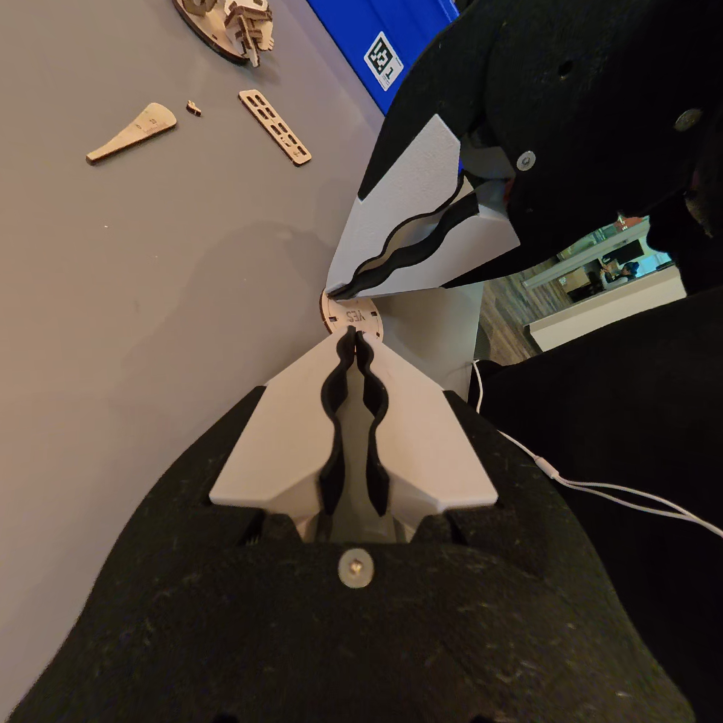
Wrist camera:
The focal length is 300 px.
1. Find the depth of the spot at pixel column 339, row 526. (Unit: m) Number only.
0.142
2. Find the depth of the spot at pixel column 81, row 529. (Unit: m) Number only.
0.087
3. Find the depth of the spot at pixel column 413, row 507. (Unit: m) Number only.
0.069
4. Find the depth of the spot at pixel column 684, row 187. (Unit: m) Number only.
0.101
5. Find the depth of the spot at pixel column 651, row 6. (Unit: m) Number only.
0.075
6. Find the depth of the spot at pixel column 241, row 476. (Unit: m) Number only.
0.069
